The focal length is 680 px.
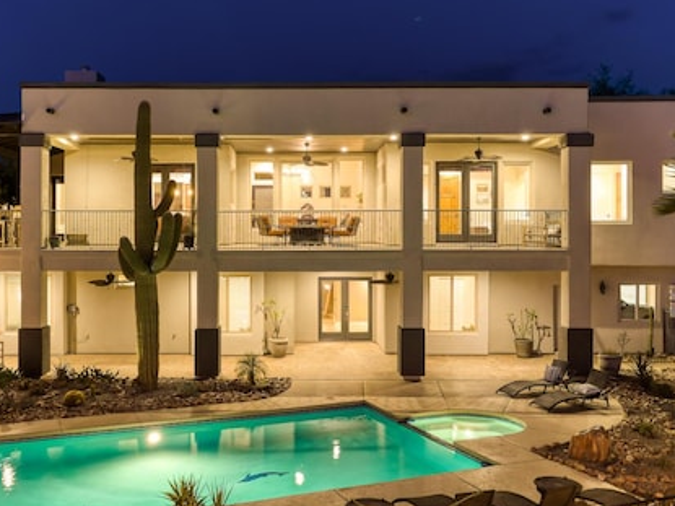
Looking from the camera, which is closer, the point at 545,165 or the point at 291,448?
the point at 291,448

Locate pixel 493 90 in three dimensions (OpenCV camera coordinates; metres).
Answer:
(3.72, -3.90, 16.41)

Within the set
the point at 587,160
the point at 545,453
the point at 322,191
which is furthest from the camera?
the point at 322,191

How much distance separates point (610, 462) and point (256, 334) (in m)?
10.3

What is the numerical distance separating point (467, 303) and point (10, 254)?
12018mm

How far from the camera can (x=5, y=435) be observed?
36.5ft

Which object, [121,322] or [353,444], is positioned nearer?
[353,444]

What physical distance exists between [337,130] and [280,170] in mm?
4082

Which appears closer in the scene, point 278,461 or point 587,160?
point 278,461

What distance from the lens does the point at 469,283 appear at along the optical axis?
19.2 m

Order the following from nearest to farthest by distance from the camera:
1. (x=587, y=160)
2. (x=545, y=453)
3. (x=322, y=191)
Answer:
(x=545, y=453)
(x=587, y=160)
(x=322, y=191)

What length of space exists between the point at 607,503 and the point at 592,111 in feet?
40.8

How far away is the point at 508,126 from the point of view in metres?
16.4

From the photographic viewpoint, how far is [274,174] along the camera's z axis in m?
19.9

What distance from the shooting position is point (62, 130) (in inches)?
618

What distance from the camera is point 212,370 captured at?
51.6 feet

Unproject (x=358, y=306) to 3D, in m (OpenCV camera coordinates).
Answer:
(0.61, 1.59, 20.47)

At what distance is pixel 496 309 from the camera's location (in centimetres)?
1929

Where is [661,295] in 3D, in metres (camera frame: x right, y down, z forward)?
(8.73, 1.12, 19.18)

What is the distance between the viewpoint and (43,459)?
35.0 ft

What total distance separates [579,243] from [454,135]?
3902 mm

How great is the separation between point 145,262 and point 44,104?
16.6 feet

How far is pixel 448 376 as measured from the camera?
53.4 feet
